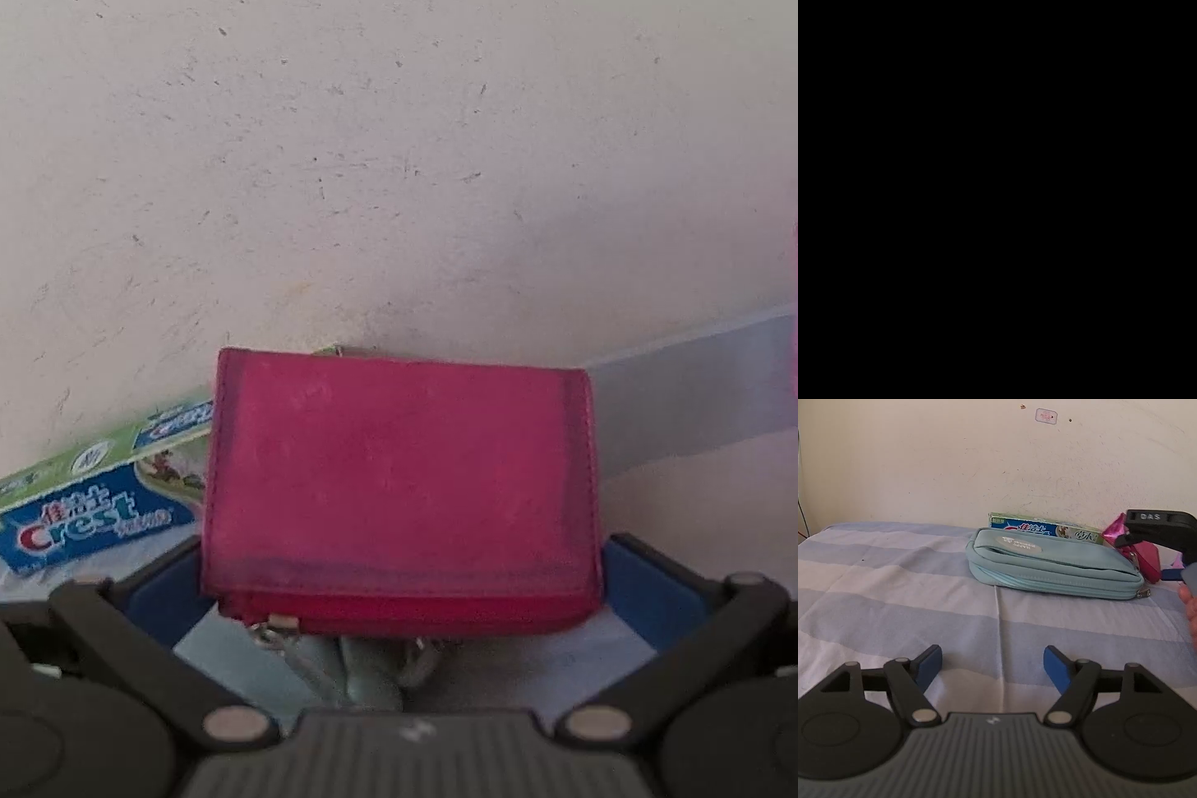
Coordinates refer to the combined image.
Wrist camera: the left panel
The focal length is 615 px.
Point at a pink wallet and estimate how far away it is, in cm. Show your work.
Location: (402, 482)
Endpoints: (204, 490), (598, 507)
Size in the image = sqrt((598 - 204)^2 + (507 - 490)^2) = 394 px
Physical size: about 8.1 cm
Depth = focal length * physical size / size in the image = 615 * 8.1 / 394 = 12.6 cm
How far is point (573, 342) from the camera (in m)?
0.241
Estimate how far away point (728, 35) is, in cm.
16.4
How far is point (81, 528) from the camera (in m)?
0.236
